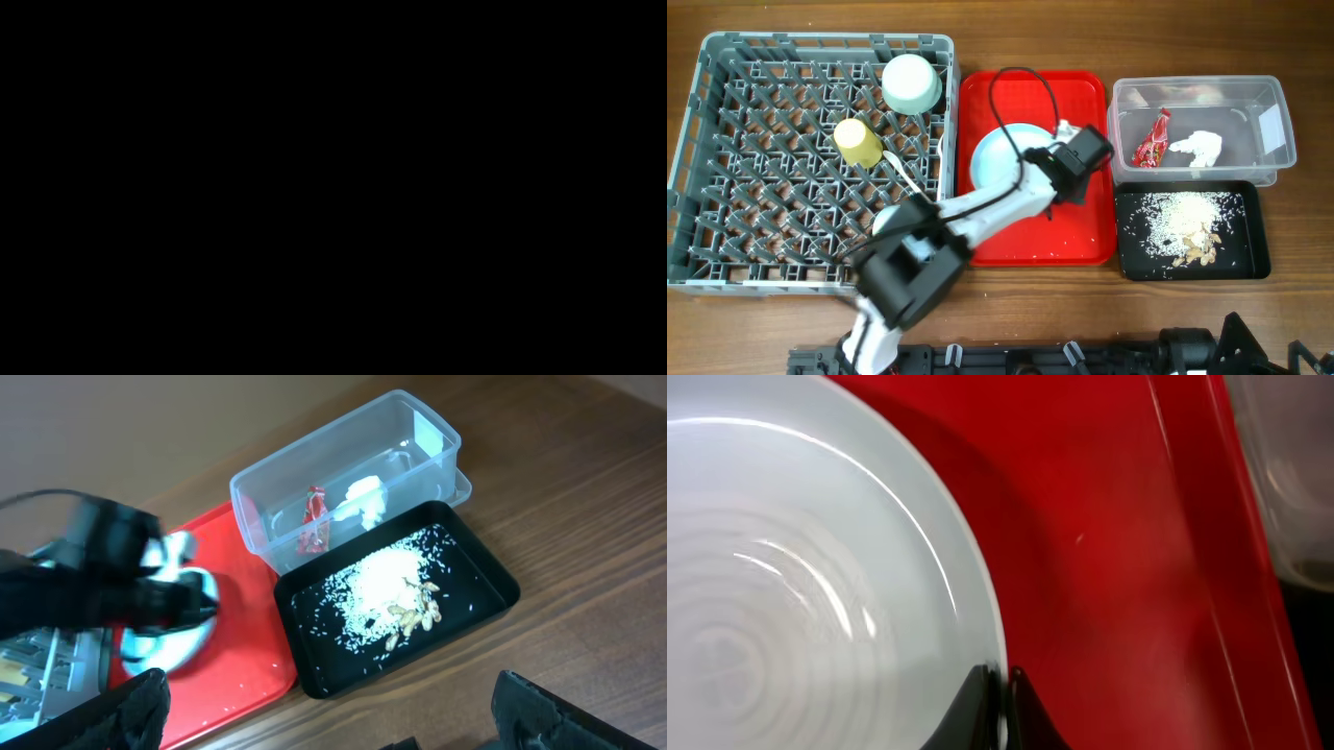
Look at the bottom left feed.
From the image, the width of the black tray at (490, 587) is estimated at 176 millimetres.
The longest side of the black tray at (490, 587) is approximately 270 millimetres.
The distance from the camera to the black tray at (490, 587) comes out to 411 millimetres.
